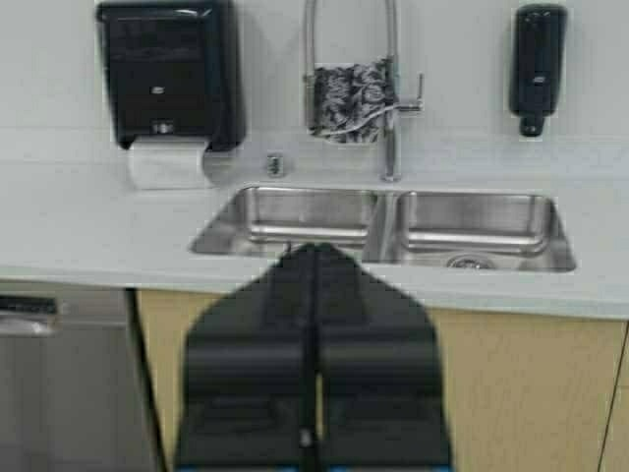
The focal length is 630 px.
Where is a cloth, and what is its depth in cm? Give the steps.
Position in the image: (355, 95)
Endpoints: (354, 65), (358, 142)
Size in pixels = √((358 - 354)² + (142 - 65)²) = 77 px
Real size ≈ 16.4 cm
Distance from the camera = focal length · real size / size in pixels = 630 · 16.4 / 77 = 134.2 cm
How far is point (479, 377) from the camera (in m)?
1.061
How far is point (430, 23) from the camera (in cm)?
135.4
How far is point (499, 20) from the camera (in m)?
1.329
